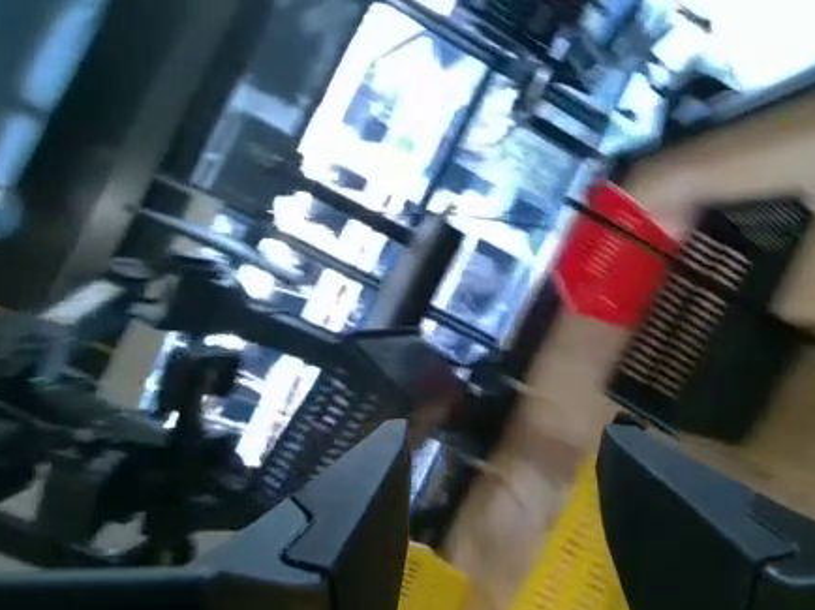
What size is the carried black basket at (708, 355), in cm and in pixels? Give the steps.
Real size ≈ 15.2 cm
Edge pixels: (667, 428), (796, 199)
Size in the image = sqrt((796 - 667)^2 + (428 - 199)^2) = 263 px
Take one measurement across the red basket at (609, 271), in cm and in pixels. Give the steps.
Real size ≈ 11.2 cm
Edge pixels: (589, 313), (639, 206)
Size in the image = sqrt((639 - 589)^2 + (313 - 206)^2) = 118 px
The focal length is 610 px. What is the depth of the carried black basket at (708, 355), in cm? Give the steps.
Depth = focal length * real size / size in the image = 610 * 15.2 / 263 = 35.3 cm
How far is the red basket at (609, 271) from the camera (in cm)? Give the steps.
Depth = focal length * real size / size in the image = 610 * 11.2 / 118 = 57.9 cm
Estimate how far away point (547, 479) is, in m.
0.589
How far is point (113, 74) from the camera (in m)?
2.991
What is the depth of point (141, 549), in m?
0.404
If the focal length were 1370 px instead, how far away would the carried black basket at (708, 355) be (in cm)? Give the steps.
Depth = focal length * real size / size in the image = 1370 * 15.2 / 263 = 79.2 cm
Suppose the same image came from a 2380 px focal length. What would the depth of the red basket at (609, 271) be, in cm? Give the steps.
Depth = focal length * real size / size in the image = 2380 * 11.2 / 118 = 225.9 cm
